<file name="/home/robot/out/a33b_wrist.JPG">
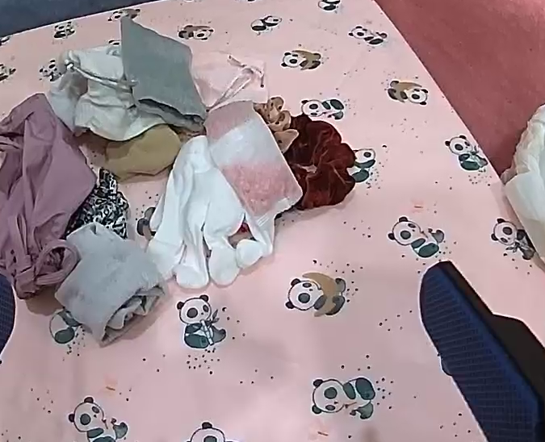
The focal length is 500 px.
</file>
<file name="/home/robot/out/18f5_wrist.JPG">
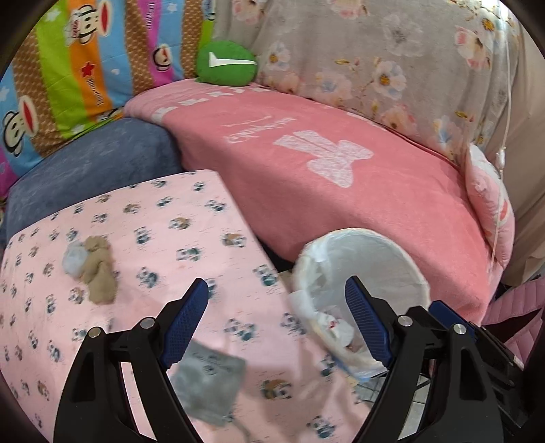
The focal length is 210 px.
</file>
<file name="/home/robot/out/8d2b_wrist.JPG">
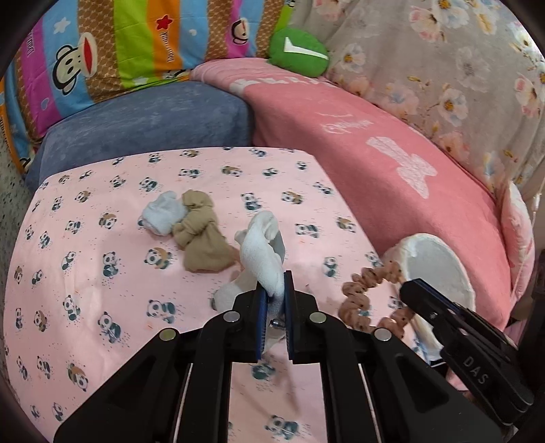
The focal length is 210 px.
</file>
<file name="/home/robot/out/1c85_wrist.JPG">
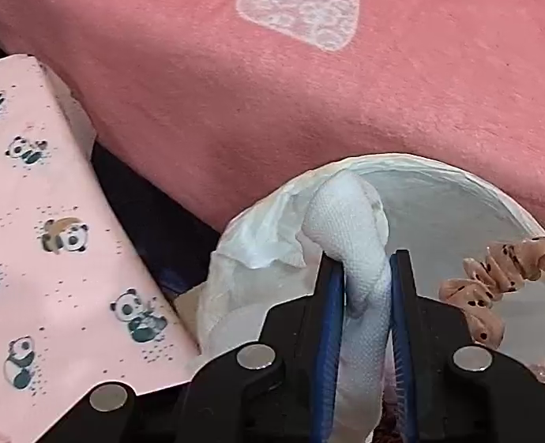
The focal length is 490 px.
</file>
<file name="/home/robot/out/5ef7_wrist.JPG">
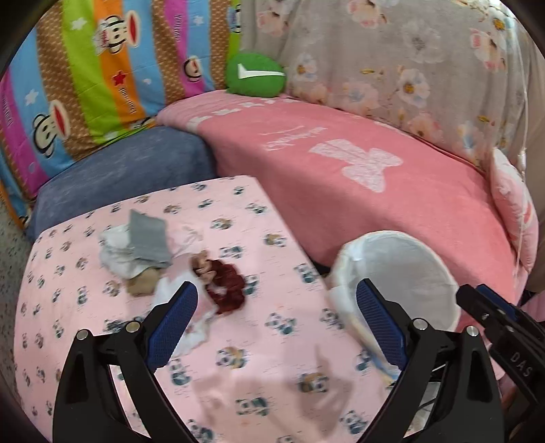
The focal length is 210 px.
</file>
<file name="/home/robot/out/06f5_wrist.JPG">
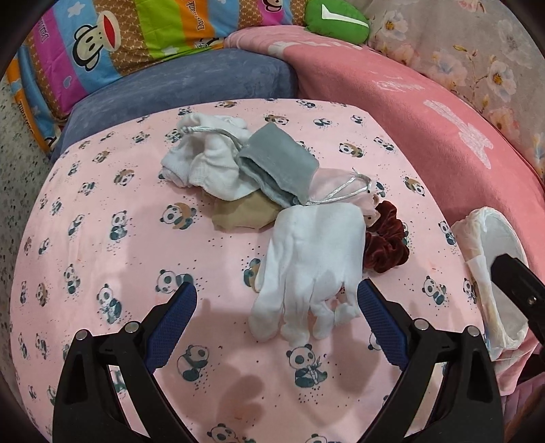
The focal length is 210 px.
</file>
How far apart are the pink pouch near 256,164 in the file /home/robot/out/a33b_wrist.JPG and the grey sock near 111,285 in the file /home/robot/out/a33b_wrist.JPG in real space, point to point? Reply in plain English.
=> Around 113 millimeters, point to point.
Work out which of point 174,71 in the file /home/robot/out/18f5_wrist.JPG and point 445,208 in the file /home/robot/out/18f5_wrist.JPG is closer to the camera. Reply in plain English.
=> Point 445,208 in the file /home/robot/out/18f5_wrist.JPG, by the look of it.
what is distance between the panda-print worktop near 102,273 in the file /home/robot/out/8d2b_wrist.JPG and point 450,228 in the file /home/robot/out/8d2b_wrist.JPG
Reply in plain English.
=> Roughly 653 millimeters in a straight line.
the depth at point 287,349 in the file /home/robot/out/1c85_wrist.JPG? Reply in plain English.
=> Roughly 90 millimeters from the viewpoint.
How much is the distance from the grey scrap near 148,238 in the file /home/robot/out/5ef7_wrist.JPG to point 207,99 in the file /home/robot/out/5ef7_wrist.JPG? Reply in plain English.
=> Around 896 millimeters.
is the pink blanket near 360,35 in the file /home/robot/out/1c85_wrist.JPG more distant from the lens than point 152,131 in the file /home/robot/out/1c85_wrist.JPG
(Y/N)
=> N
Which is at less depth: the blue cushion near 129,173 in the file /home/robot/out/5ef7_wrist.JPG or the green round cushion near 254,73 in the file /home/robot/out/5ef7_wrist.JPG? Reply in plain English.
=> The blue cushion sits closer.
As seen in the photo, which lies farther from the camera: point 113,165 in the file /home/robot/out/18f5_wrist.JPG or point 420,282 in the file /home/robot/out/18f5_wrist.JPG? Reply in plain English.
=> That would be point 113,165 in the file /home/robot/out/18f5_wrist.JPG.
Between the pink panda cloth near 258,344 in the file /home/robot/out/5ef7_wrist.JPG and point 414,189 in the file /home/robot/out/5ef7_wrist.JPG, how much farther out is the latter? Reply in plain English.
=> 219 millimeters, approximately.
